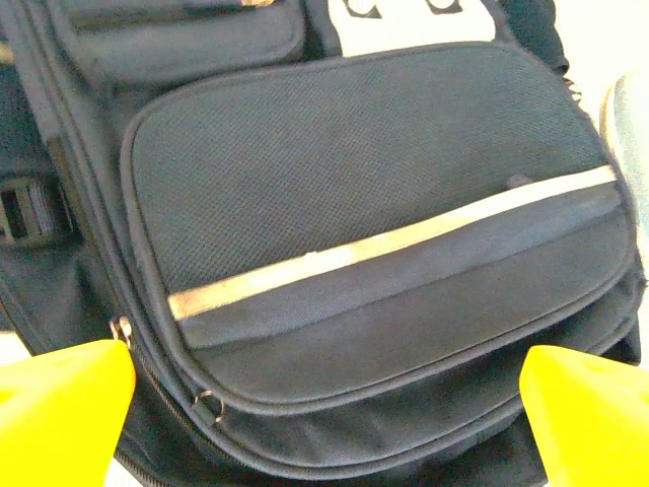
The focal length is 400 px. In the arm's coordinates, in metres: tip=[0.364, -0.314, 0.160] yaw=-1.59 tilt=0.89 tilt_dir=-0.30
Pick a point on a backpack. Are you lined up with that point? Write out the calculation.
Backpack: at (330, 235)
Going straight down, the gripper lands at: (274, 369)
Offset right in the image ≈ 0.020 m
Offset up in the image ≈ 0.055 m
Image right, in the arm's axes = (cos(yaw), sin(yaw)) = (cos(-1.59), sin(-1.59)) = (-0.019, -1.000)
Image up, in the arm's axes = (-sin(yaw), cos(yaw)) = (1.000, -0.019)
Move = offset right × image right + offset up × image up = 0.020 × (-0.019, -1.000) + 0.055 × (1.000, -0.019) = (0.055, -0.021) m
New position = tip + move = (0.364, -0.314) + (0.055, -0.021) = (0.419, -0.335) m
Distance to move = √(0.055² + (-0.021)²) = 0.059 m
Lined up (within 0.02 m)? 0.059 ≥ 0.02, so no
